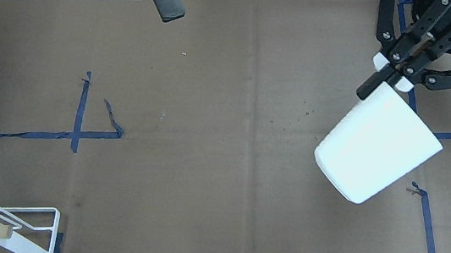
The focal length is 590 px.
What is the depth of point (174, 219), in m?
0.79
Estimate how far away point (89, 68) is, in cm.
89.9
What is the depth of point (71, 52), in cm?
90.6
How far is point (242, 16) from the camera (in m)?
0.95
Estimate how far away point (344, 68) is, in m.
0.91
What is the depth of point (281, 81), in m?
0.90
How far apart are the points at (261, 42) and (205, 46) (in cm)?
8.9
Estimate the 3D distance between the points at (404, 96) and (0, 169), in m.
0.59
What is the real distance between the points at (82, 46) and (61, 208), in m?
0.25
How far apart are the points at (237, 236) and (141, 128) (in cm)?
21.1
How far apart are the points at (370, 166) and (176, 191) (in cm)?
42.6
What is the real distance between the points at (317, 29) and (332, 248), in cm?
34.0
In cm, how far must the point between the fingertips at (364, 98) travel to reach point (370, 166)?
5.8
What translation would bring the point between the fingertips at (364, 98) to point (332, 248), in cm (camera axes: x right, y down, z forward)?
-0.9, 22.3, 29.4
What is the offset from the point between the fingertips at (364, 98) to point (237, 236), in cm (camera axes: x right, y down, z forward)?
-13.6, 20.8, 29.5
